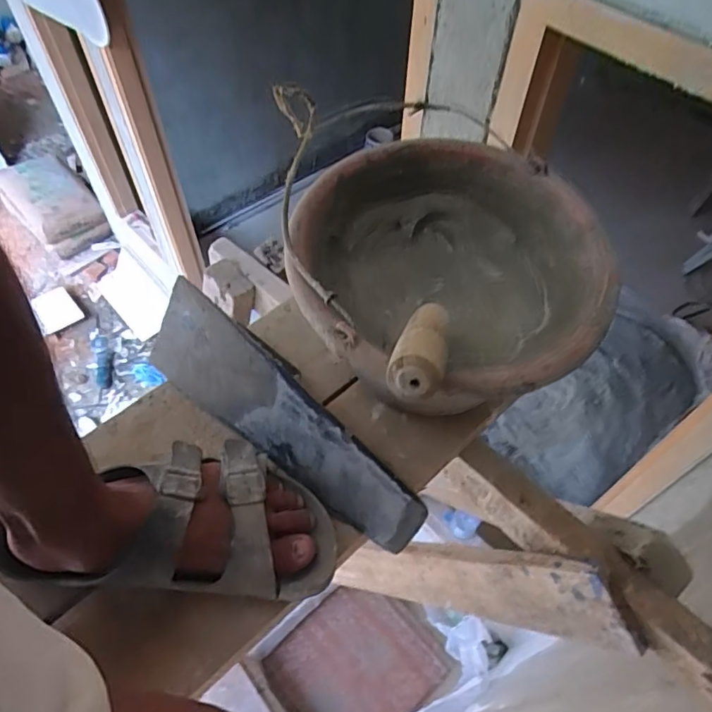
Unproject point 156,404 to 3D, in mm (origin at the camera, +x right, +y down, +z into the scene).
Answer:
(-189, 46, 525)

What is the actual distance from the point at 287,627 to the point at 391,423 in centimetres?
200.4

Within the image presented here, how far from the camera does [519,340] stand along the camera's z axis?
0.46 meters

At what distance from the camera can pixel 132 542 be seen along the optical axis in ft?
1.30

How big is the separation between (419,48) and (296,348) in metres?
0.56

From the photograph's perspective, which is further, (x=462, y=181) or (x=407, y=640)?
(x=407, y=640)

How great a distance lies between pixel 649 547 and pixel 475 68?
649 millimetres

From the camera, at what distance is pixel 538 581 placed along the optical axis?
535mm

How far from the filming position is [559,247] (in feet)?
1.57

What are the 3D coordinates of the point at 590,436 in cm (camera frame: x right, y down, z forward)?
(115.4, 39.7, 272.8)

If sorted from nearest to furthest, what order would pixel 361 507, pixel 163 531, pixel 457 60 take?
pixel 163 531 < pixel 361 507 < pixel 457 60

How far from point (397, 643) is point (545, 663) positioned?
3.111ft

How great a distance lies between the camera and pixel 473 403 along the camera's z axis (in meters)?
0.51

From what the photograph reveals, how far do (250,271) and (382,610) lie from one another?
6.172ft

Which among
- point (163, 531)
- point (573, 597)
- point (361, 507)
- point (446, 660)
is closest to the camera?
point (163, 531)

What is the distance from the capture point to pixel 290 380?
46.6 cm

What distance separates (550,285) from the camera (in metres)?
0.48

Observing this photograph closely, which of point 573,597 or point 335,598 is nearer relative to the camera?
point 573,597

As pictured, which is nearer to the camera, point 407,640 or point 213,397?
point 213,397

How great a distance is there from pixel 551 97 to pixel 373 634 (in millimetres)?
2042

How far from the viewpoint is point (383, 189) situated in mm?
504

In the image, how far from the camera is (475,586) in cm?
61.4

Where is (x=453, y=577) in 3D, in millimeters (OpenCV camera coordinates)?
(113, 256, 641)
